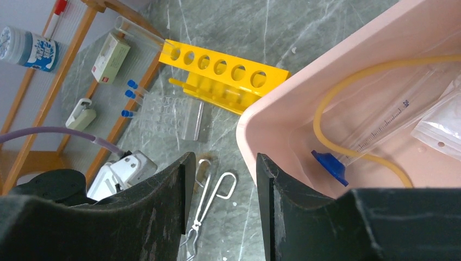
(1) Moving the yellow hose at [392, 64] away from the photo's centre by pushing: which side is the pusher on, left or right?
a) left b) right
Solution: a) left
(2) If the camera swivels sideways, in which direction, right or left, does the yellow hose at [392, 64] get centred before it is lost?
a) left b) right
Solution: b) right
